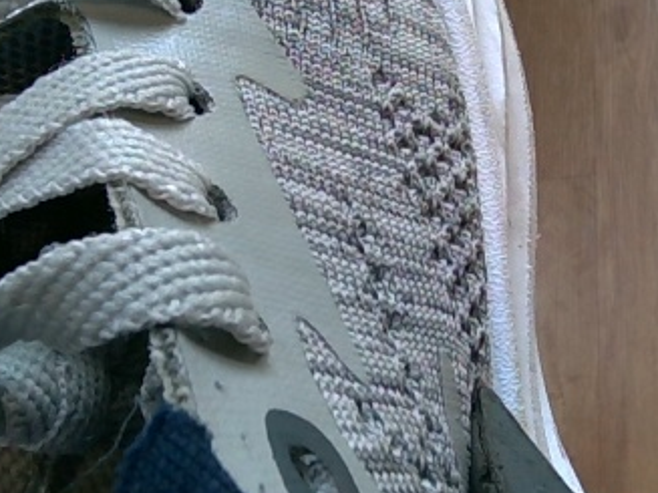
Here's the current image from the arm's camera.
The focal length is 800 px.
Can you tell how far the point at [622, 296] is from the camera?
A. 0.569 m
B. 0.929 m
A
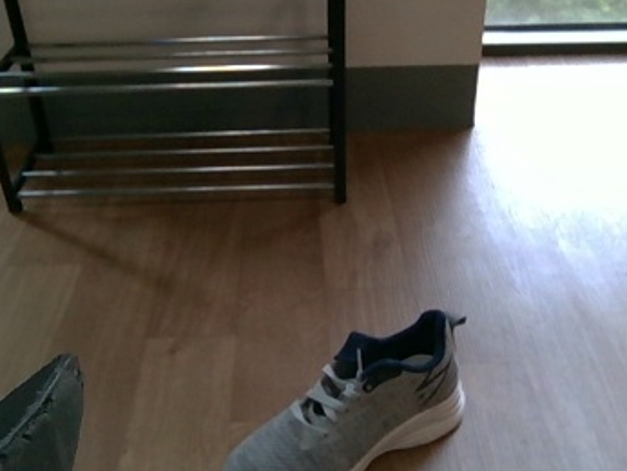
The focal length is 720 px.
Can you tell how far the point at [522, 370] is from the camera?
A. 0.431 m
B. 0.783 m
B
